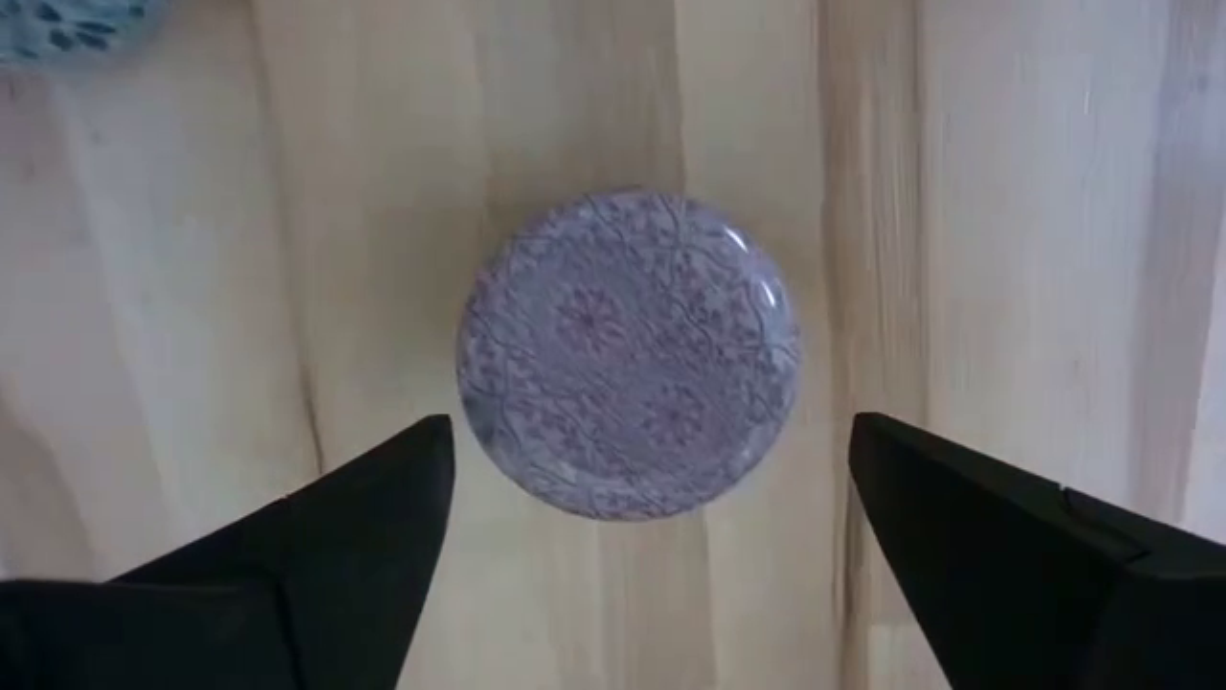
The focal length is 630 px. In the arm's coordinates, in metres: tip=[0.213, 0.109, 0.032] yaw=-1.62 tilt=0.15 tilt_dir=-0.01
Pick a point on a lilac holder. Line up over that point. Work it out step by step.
Lilac holder: pixel (627, 353)
Spot straight below the gripper: (670, 444)
Offset right in the picture ~ -0.008 m
Offset up in the picture ~ 0.017 m
Picture right, in the arm's axes = (cos(yaw), sin(yaw)) = (cos(-1.62), sin(-1.62)) = (-0.049, -0.999)
Picture up, in the arm's axes = (-sin(yaw), cos(yaw)) = (0.999, -0.049)
Move = offset right * picture right + offset up * picture up = -0.008 * (-0.049, -0.999) + 0.017 * (0.999, -0.049) = (0.017, 0.007) m
Goal = tip + move = (0.213, 0.109) + (0.017, 0.007) = (0.230, 0.116) m
Length of the move = sqrt(0.017**2 + 0.007**2) = 0.018 m
Lined up to begin with (within 0.02 m)? 0.018 < 0.02, so yes
